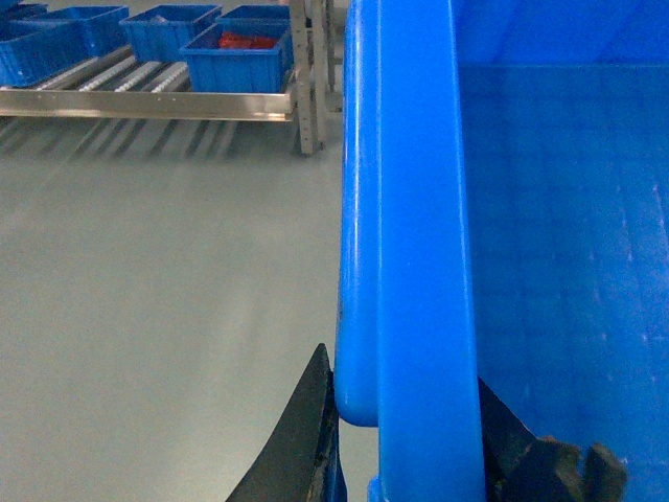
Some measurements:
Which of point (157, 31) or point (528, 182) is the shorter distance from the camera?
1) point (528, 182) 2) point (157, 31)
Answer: 1
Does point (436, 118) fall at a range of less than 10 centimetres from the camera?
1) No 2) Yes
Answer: 2
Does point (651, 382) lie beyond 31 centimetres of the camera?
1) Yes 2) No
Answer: 2
